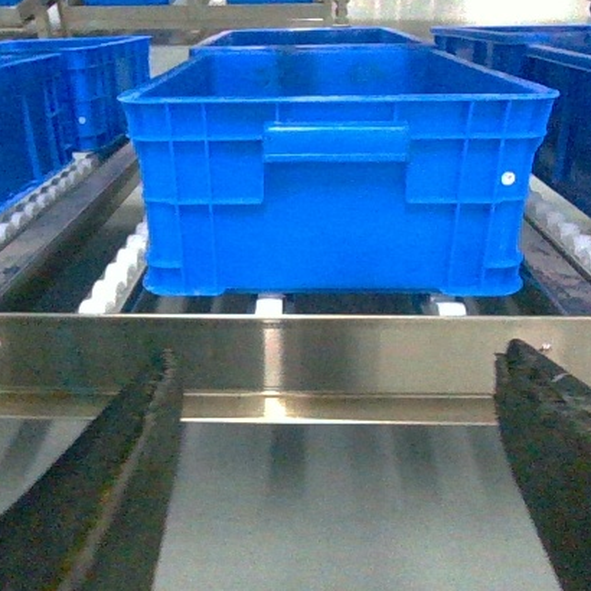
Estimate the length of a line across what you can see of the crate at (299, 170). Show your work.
True size ~ 29.1 cm
Endpoints: (141, 170), (529, 170)
Apparent size = 529 - 141 = 388 px
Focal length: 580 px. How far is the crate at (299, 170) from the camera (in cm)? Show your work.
Distance = focal length * true size / apparent size = 580 * 29.1 / 388 = 43.5 cm
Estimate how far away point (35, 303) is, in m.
0.500
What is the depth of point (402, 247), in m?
0.458
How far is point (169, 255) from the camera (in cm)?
46.6
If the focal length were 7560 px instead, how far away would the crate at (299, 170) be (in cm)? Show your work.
Distance = focal length * true size / apparent size = 7560 * 29.1 / 388 = 567.0 cm
